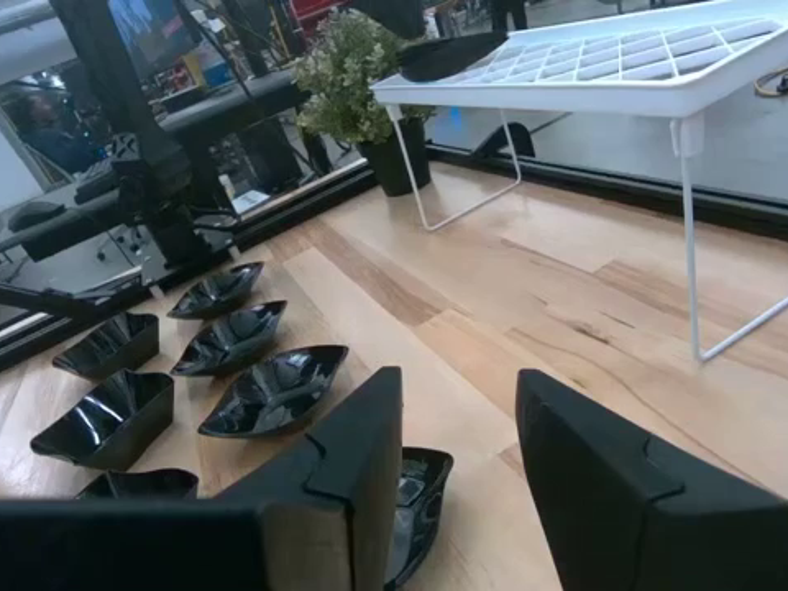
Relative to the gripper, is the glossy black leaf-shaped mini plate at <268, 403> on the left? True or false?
True

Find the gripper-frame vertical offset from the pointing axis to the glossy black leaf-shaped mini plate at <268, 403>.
Move the gripper 0.136 metres down.

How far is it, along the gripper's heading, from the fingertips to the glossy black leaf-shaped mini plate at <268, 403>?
Roughly 0.212 metres ahead of the tips.

